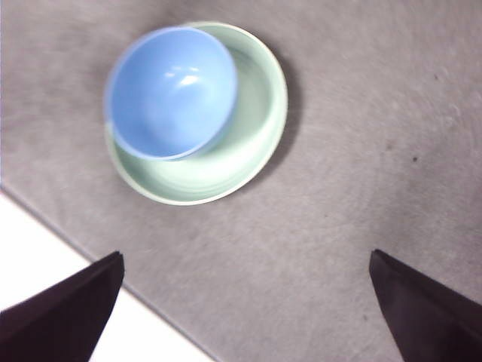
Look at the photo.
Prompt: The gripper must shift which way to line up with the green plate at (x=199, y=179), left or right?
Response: left

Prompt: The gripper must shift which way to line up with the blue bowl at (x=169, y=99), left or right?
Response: left

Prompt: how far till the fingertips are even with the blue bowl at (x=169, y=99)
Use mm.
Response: 286

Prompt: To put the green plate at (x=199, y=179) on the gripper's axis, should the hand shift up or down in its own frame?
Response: down

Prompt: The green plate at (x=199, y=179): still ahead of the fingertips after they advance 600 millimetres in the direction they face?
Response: No

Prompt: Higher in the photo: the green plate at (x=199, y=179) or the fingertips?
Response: The green plate at (x=199, y=179)

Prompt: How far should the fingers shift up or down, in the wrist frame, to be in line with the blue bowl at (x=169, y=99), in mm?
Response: 18 up

